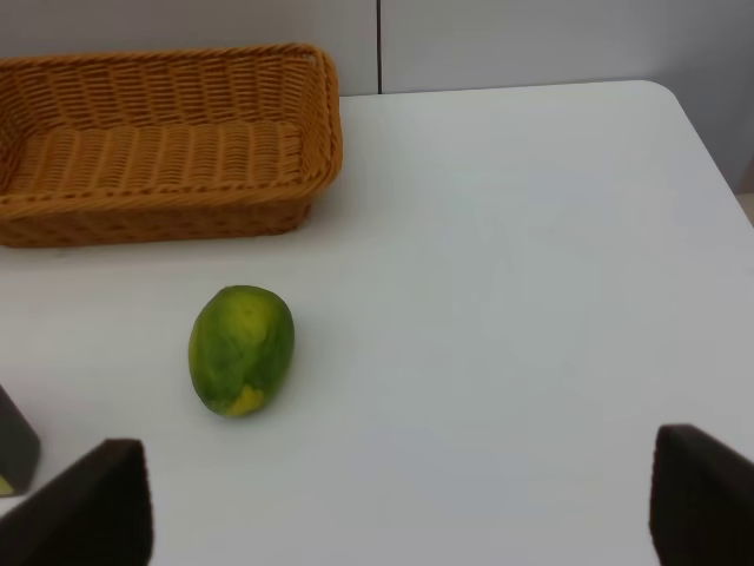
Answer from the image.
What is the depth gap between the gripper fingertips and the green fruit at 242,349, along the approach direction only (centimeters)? Close to 26.4 centimeters.
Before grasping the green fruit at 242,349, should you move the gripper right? No.
